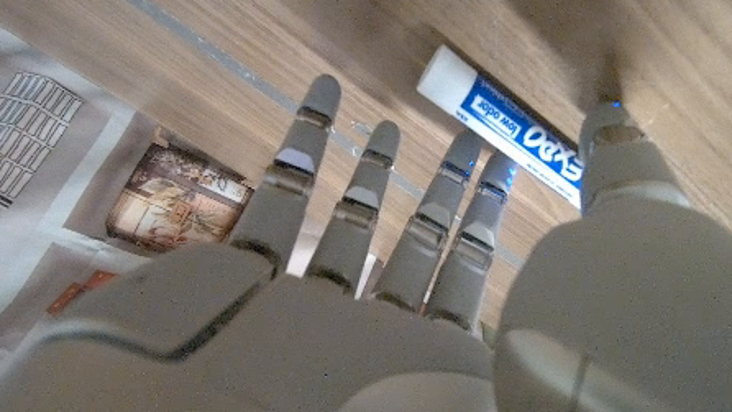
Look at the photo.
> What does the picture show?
A grey robotic hand is reaching toward an Expo marker on a wood-grain surface.
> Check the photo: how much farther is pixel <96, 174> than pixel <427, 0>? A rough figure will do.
33 centimetres.
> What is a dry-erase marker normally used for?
It is used for writing on whiteboards.
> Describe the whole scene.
A grey robotic hand with jointed fingers extends over a wood-grain surface, with a white and blue Expo low odor marker near its fingertips. On the left is a printed sheet or cloth with a building-like drawing and a brownish picture. A grey strip runs across the wood-grain surface.
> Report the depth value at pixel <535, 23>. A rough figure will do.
11 centimetres.
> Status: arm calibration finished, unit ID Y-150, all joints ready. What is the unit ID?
The unit ID is Y-150.
